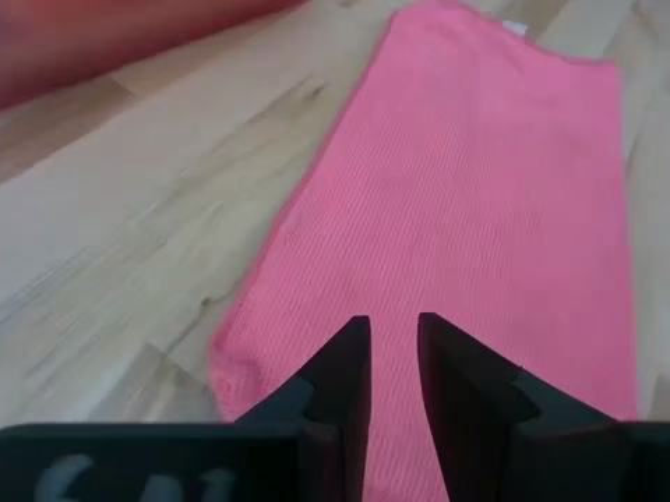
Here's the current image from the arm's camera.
Operator: What's the distance from my viewpoint to point [102, 391]? In m, please.
Robot: 0.147 meters
Operator: What's the distance from my viewpoint to point [187, 385]? In m, please.
Robot: 0.152 meters
Operator: What's the distance from my viewpoint to point [122, 28]? In m, please.
Robot: 0.218 meters
Operator: What's the distance from my viewpoint to point [291, 222]? In m, please.
Robot: 0.196 meters
Operator: What's the distance from my viewpoint to point [381, 268]? In m, please.
Robot: 0.191 meters
Operator: What's the distance from my viewpoint to point [288, 214]? In m, please.
Robot: 0.198 meters
Operator: Measure the straight-line distance from point [102, 391] to point [187, 385]. In m, please.
Robot: 0.026 meters
Operator: Is point [641, 91] at less than 0.1 meters from the camera? Write 1 for yes and 0 for no.
Robot: 0
